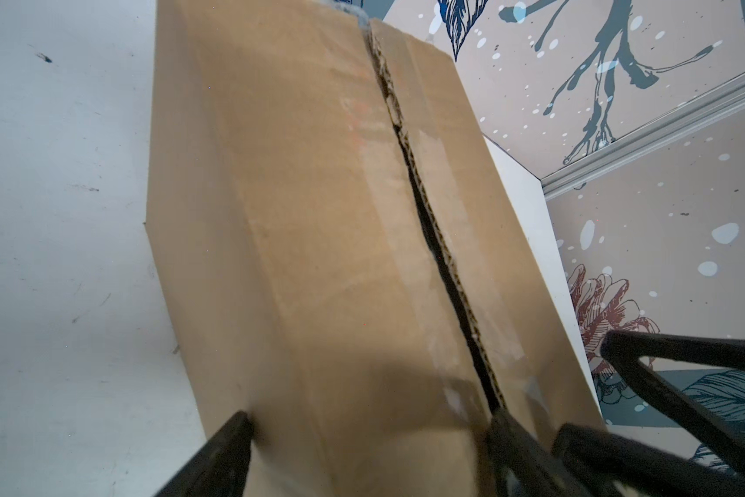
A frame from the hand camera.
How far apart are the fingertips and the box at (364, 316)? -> 4.0 cm
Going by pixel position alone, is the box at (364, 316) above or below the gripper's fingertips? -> above
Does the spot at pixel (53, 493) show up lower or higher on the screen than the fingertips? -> lower
